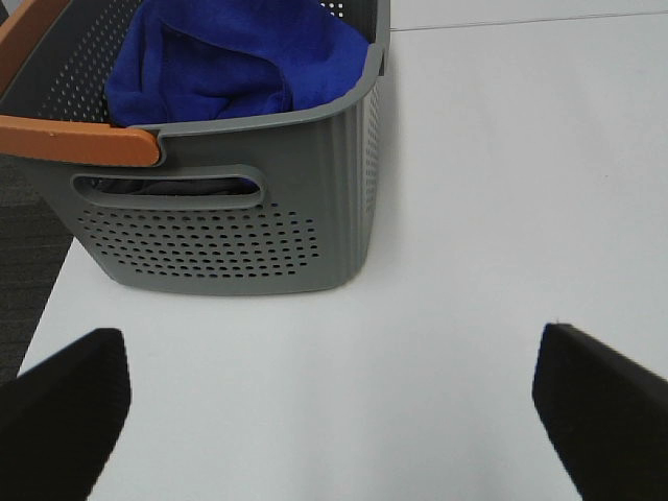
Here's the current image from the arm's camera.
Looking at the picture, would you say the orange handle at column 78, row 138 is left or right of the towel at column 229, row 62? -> left
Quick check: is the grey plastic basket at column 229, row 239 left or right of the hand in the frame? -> left
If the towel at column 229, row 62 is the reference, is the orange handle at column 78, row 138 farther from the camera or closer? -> closer
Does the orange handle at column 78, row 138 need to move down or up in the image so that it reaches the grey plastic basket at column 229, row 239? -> down
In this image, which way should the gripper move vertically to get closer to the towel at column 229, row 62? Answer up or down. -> up
